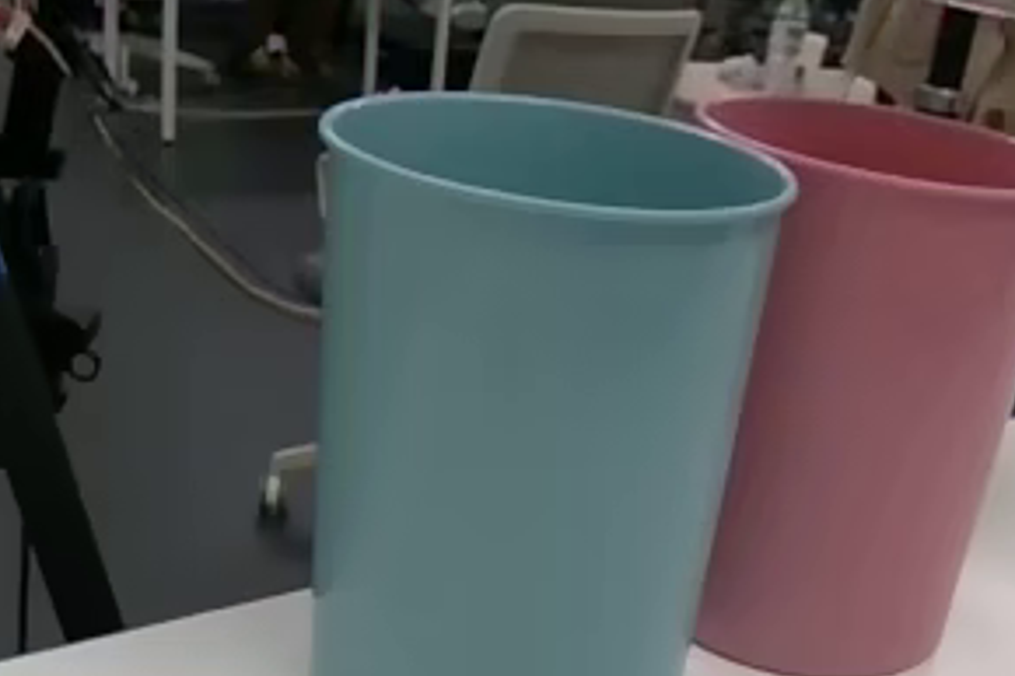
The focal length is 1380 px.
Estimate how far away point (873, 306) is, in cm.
48.8
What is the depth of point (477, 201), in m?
0.362
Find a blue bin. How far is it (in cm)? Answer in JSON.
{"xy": [533, 380], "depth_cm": 39.0}
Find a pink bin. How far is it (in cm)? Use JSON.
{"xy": [908, 295], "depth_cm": 48.4}
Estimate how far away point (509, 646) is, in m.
0.436
